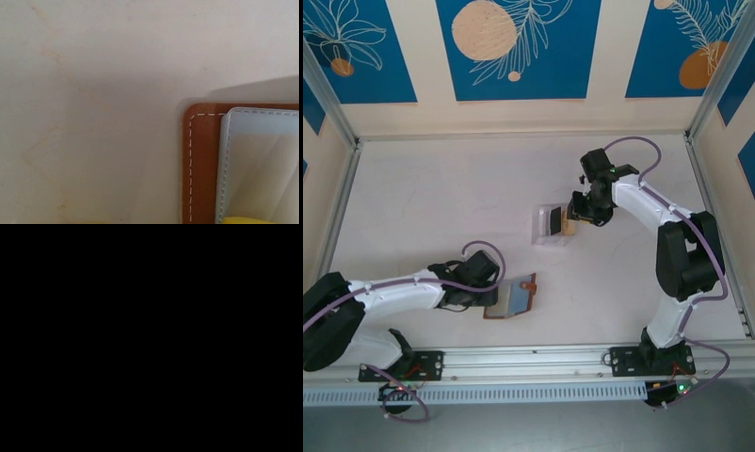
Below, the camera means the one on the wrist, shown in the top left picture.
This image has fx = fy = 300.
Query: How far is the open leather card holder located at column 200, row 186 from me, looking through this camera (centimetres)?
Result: Relative to the camera, the open leather card holder located at column 200, row 186 sits at a depth of 7.9 centimetres.
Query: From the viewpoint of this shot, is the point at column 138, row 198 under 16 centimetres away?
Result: yes
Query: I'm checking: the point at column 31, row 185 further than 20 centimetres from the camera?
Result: no
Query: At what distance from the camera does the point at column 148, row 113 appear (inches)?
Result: The point at column 148, row 113 sits 3.0 inches from the camera.
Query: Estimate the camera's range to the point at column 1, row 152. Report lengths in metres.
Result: The point at column 1, row 152 lies at roughly 0.074 metres from the camera.
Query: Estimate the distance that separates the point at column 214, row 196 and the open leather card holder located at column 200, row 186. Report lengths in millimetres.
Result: The Euclidean distance from the point at column 214, row 196 to the open leather card holder located at column 200, row 186 measures 5 millimetres.
